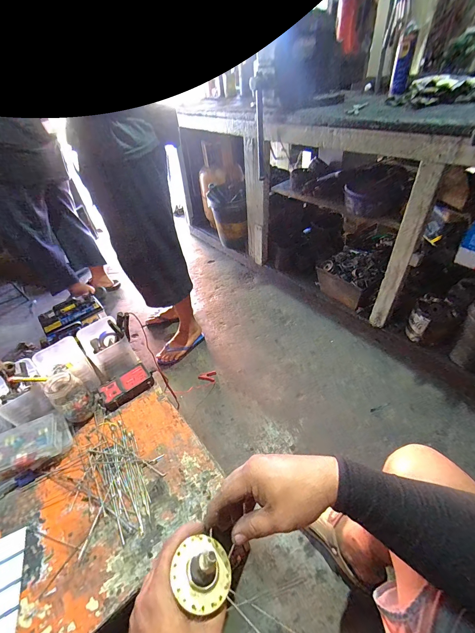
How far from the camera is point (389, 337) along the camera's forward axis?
1.197m

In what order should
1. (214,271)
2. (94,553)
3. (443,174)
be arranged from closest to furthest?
(94,553) < (443,174) < (214,271)

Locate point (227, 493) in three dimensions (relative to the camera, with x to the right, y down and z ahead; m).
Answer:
(-0.012, 0.210, 0.333)

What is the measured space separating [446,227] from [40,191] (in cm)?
160.2

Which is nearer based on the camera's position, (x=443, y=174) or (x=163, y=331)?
(x=443, y=174)

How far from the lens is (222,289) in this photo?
1663 millimetres

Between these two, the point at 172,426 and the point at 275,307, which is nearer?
the point at 172,426

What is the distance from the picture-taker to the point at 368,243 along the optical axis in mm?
1331

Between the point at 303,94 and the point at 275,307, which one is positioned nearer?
the point at 303,94

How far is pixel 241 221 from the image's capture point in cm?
168.7

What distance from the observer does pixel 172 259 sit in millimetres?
990

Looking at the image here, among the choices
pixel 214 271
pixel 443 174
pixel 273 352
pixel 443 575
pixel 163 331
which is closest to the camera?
pixel 443 575

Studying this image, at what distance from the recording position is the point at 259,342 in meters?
1.344

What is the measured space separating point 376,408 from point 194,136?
1.844m

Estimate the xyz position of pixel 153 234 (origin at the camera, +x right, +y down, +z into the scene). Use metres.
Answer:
(-0.276, -0.270, 0.923)

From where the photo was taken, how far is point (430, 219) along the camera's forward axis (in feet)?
3.085

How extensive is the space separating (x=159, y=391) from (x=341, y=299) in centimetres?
101.4

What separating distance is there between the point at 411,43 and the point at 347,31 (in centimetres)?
54.2

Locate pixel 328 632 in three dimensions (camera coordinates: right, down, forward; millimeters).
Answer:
(209, 725, 645)

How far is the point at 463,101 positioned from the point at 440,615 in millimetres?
1247

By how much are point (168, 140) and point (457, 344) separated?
47.44 inches

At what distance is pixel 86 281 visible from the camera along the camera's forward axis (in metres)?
1.645

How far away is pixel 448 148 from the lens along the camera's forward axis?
75.3cm
